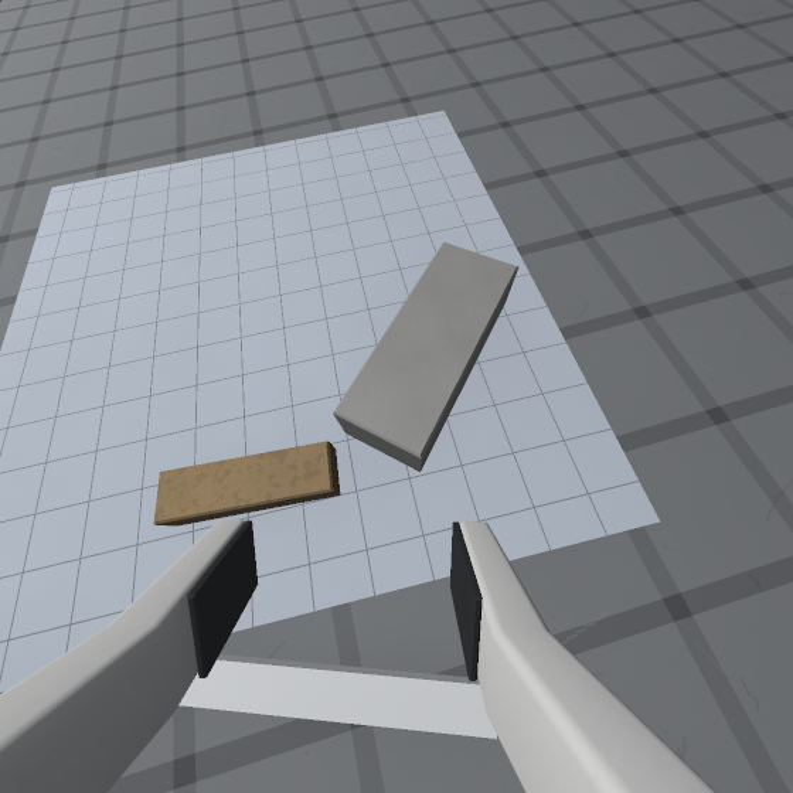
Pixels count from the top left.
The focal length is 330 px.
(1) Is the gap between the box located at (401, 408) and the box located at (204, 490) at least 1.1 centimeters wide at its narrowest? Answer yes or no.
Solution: no
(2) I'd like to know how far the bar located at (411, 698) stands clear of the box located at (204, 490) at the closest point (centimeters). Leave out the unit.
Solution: 3.5
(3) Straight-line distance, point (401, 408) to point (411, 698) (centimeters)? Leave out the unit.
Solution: 8.1
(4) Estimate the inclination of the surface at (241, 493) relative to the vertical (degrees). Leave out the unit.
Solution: 90
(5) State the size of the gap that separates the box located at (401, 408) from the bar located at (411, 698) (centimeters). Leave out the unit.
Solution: 5.8
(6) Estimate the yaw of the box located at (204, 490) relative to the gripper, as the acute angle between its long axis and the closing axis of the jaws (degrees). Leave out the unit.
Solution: 10
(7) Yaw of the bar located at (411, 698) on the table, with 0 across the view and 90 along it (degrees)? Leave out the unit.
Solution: 3
